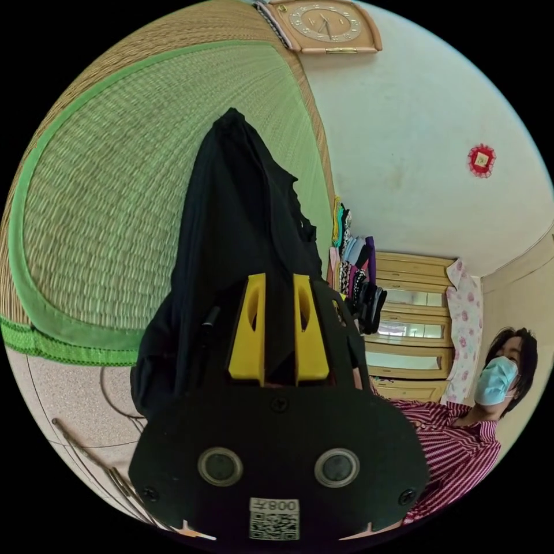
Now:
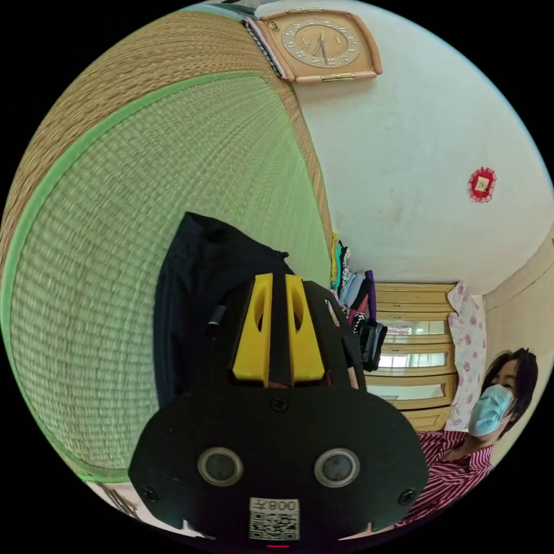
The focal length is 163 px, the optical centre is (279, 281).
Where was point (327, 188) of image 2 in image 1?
[330, 149]
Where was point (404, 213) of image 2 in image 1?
[405, 179]
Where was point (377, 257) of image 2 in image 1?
[378, 222]
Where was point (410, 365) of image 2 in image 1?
[407, 334]
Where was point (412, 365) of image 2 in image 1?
[409, 335]
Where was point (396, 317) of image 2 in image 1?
[395, 285]
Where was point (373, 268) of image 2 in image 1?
[374, 234]
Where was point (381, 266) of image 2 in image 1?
[382, 233]
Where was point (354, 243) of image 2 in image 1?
[355, 205]
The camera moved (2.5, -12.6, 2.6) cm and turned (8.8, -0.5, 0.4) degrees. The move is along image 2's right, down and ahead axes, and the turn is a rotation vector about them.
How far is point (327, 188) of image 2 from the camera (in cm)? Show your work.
In image 1: (330, 149)
Lens distortion: too large to triangulate
Depth by eye ≈ 89.8 cm
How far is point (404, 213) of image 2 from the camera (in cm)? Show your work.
In image 1: (405, 179)
Lens distortion: too large to triangulate
Depth by eye ≈ 87.8 cm
